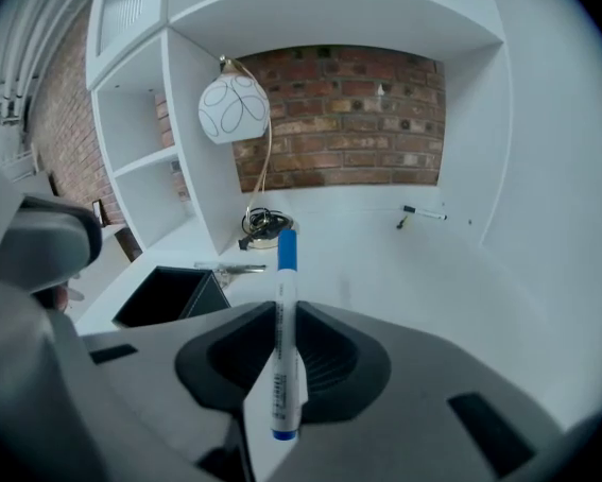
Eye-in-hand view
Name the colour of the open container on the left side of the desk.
Black
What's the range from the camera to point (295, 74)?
33.8 centimetres.
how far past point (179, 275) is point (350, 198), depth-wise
by 33.8 centimetres
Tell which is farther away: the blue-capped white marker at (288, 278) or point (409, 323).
Probably point (409, 323).
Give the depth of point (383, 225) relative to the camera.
It's 42.8 centimetres away.
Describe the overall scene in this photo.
A gripper holds a marker upright above a white desk with built-in shelves. A lamp with a patterned round shade stands on the desk in front of a brick wall panel, and a black open container sits to the left. Another marker lies on the desk toward the right.
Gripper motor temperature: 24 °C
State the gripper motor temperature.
24 °C
